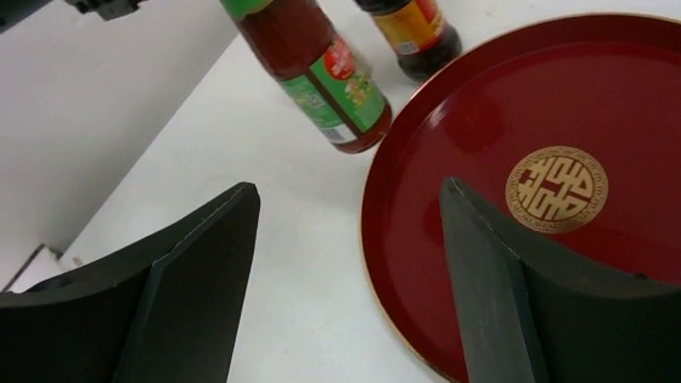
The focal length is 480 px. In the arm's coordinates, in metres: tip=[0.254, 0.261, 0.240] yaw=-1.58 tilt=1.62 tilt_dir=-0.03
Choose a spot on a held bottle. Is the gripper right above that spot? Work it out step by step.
Held bottle: at (302, 51)
Spot straight below the gripper: (534, 373)
Gap right in the image ≈ -0.053 m
Gap up in the image ≈ 0.139 m
Image right, in the arm's axes = (cos(yaw), sin(yaw)) = (cos(-1.58), sin(-1.58)) = (-0.009, -1.000)
Image up, in the arm's axes = (-sin(yaw), cos(yaw)) = (1.000, -0.009)
Move = gap right × image right + gap up × image up = -0.053 × (-0.009, -1.000) + 0.139 × (1.000, -0.009) = (0.139, 0.052) m
New position = tip + move = (0.254, 0.261) + (0.139, 0.052) = (0.393, 0.313) m
Distance to move = √(0.139² + 0.052²) = 0.148 m
Lined up (within 0.02 m)? 0.148 ≥ 0.02, so no
